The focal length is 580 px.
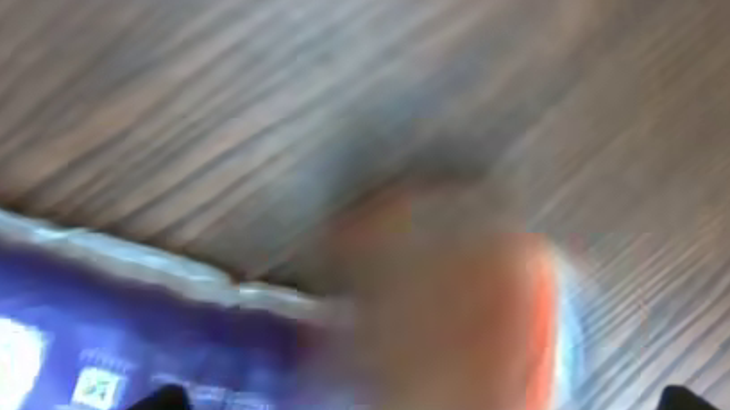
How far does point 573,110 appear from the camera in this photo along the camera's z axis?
181 millimetres

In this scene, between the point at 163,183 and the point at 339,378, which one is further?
the point at 163,183

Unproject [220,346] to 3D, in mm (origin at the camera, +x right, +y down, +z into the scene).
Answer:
(-33, 33, 137)

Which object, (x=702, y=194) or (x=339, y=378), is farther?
(x=702, y=194)

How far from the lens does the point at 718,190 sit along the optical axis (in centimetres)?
18.3

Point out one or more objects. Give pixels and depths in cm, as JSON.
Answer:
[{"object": "purple packet", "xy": [0, 382], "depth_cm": 13.1}]

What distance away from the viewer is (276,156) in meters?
0.18

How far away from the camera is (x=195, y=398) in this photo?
0.13m

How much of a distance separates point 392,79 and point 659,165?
0.09 m

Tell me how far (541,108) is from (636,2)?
0.04 metres

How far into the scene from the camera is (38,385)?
13.2 cm

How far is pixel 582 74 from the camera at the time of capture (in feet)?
0.59

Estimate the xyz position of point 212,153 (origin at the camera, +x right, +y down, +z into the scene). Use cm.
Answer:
(-4.7, -1.6, 18.4)

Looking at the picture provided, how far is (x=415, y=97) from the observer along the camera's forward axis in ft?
0.59

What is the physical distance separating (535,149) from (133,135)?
0.410ft

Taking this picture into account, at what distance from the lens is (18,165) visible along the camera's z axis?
18.5cm

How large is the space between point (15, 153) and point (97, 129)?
0.03 metres

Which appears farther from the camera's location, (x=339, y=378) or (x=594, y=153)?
(x=594, y=153)
